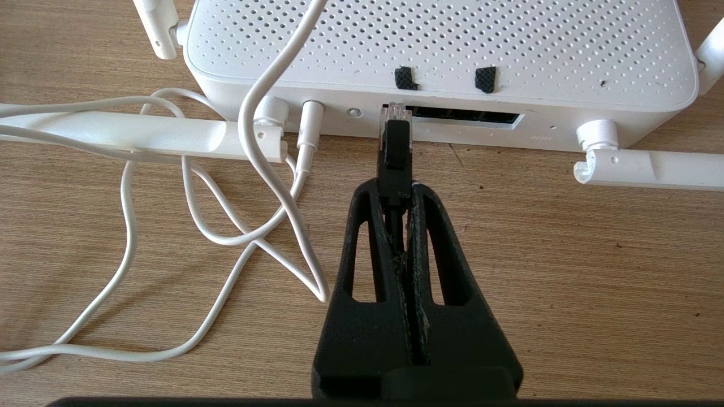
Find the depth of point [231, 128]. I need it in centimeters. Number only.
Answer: 13.6
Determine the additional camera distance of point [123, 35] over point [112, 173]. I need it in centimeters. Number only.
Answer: 2.6
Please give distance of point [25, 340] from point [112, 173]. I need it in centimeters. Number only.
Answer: 7.2
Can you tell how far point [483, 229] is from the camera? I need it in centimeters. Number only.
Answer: 15.1
